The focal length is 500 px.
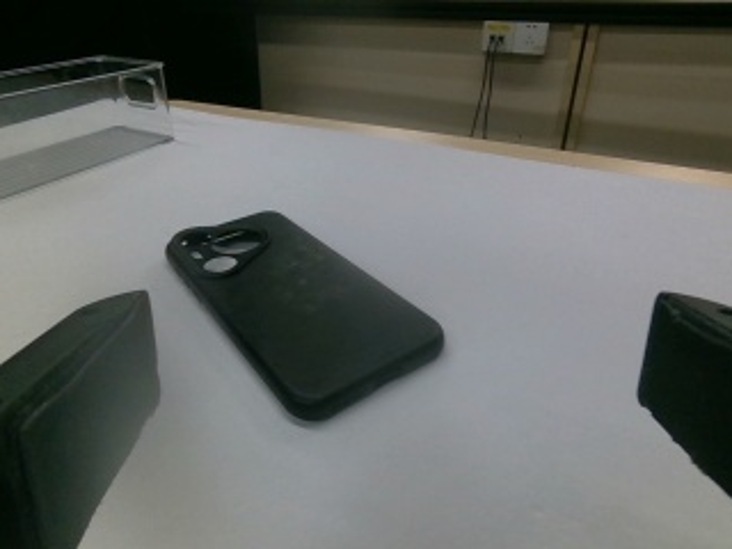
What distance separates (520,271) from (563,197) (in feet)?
0.361

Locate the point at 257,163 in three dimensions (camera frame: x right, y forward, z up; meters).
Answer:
(-0.095, 0.430, 0.097)

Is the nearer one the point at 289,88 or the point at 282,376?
the point at 282,376

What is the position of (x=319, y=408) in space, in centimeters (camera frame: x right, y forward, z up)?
(-1.8, 18.5, -5.0)

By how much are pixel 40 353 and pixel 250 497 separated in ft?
0.393

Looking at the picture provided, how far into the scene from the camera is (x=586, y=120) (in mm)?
1449

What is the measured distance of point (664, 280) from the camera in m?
0.268

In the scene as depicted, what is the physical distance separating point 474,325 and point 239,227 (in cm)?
15.2

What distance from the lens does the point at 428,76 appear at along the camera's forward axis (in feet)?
5.112

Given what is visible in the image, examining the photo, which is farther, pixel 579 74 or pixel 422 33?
pixel 422 33

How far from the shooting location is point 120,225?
332mm

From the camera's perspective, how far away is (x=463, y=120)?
1579 millimetres

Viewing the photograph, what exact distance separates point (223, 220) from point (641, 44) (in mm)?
1384

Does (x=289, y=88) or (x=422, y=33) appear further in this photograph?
(x=289, y=88)

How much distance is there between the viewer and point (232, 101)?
1.445 m

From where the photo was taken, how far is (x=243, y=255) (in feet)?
0.888

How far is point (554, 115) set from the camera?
4.806 feet

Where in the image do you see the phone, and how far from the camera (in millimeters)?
[305,305], 233 millimeters
